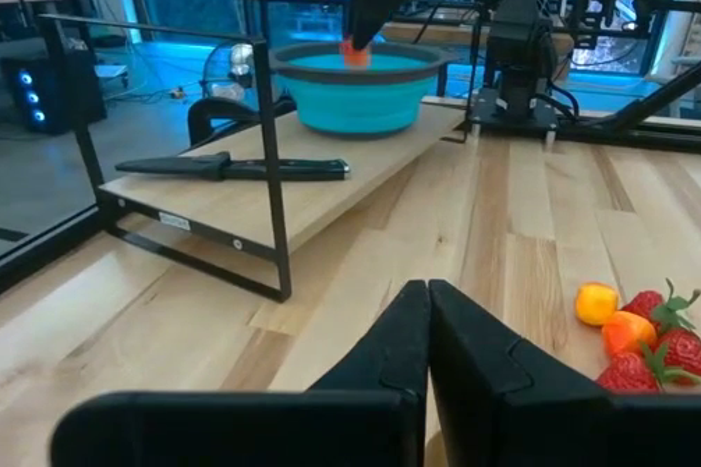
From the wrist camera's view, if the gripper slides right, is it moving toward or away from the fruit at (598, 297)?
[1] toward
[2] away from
1

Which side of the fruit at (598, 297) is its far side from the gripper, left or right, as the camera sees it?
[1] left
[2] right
2

